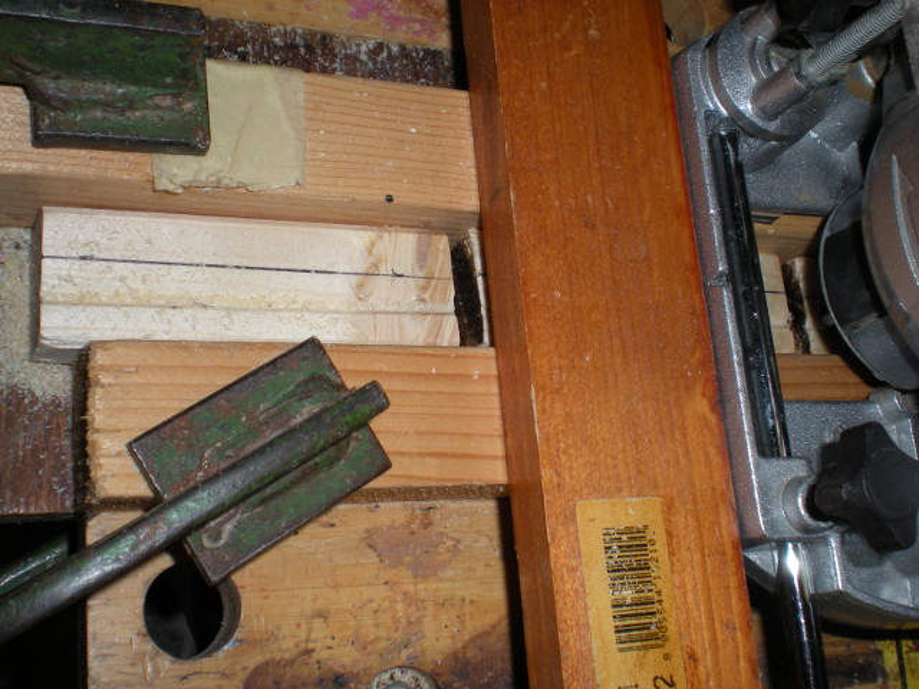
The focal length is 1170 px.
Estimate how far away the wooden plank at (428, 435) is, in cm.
34.0
